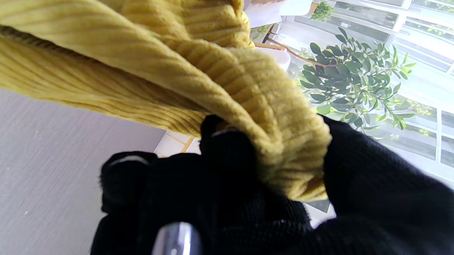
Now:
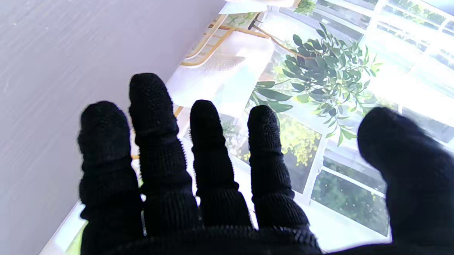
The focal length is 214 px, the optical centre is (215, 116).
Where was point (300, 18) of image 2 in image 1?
[317, 24]
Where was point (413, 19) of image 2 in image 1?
[450, 10]
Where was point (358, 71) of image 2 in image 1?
[386, 74]
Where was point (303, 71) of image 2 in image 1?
[322, 80]
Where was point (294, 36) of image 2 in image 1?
[311, 44]
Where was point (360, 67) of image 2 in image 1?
[388, 70]
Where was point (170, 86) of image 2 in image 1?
hidden
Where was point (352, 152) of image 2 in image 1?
hidden
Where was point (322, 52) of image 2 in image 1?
[343, 58]
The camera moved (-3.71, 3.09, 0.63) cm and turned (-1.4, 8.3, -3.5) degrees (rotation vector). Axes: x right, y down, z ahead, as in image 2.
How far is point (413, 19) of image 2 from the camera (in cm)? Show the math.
Match in image 1: (450, 10)
Lens distortion: too large to triangulate
Estimated depth ≈ 68.1 cm
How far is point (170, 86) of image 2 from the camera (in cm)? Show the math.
Match in image 1: hidden, so can't triangulate
Estimated depth ≈ 55.0 cm
